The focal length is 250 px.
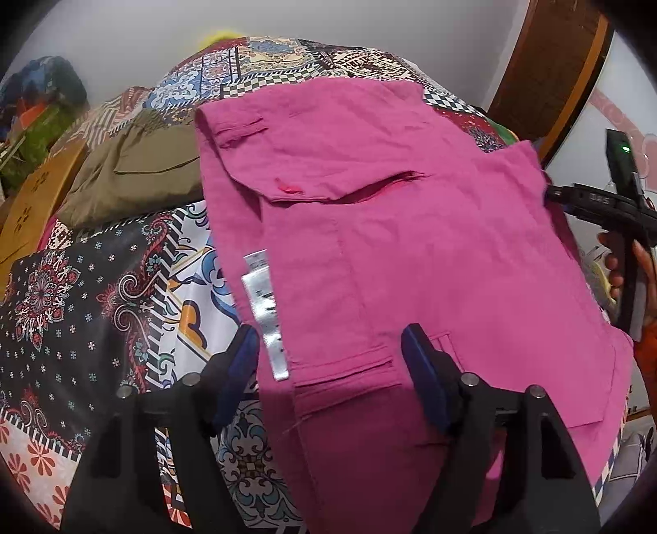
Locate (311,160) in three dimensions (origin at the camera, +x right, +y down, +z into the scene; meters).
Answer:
(-0.014, -0.081, 0.184)

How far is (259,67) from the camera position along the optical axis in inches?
15.45

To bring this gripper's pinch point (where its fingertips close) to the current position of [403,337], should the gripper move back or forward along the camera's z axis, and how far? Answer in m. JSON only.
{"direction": "back", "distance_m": 0.027}

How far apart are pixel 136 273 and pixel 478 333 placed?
22.3cm

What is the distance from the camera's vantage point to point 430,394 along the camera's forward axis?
7.4cm

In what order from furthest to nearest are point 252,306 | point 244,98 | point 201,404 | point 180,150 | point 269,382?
point 180,150
point 244,98
point 252,306
point 269,382
point 201,404

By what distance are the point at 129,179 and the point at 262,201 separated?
0.586 ft

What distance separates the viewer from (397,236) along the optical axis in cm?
14.4

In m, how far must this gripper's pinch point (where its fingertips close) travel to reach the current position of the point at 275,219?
0.071

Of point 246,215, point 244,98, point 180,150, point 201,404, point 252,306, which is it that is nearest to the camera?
point 201,404

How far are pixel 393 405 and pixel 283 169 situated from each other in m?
0.165

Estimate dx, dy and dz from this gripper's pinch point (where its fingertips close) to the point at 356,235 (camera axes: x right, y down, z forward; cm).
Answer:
(1.5, -5.2, 1.2)

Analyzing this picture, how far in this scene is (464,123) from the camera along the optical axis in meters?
0.312

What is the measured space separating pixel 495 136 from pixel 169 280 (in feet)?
1.615

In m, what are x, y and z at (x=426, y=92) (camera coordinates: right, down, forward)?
(0.165, -0.294, 0.334)

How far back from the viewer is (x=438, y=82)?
1.433 meters

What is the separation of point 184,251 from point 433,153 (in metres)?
0.238

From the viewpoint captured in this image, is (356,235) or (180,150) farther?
(180,150)

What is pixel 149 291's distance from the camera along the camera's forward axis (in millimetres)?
153

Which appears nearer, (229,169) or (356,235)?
(356,235)

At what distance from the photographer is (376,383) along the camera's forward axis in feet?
0.314

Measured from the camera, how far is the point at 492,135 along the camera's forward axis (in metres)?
0.317

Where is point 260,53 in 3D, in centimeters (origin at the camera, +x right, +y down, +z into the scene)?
(-15.8, -47.8, 40.5)

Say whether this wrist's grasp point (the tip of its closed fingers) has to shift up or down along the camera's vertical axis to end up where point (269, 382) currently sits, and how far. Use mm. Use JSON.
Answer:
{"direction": "down", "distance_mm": 18}

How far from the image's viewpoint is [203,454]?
0.043 m

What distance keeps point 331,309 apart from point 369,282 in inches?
0.99

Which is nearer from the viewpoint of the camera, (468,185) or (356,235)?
(356,235)
